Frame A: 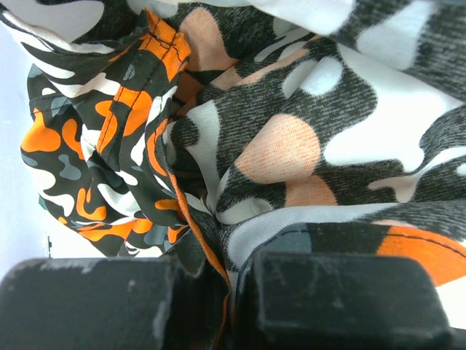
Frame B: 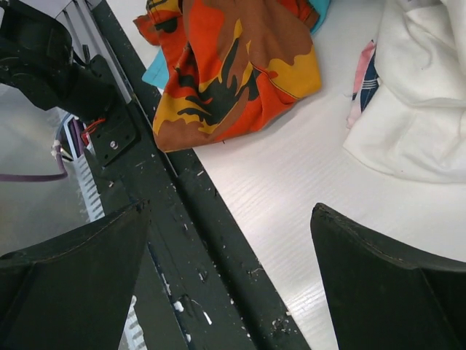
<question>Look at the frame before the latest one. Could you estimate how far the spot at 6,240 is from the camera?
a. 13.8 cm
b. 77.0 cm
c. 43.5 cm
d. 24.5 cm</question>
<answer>c</answer>
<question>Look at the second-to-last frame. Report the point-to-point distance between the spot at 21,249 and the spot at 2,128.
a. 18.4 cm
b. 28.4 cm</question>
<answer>a</answer>
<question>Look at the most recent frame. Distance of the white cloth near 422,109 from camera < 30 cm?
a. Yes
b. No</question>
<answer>a</answer>
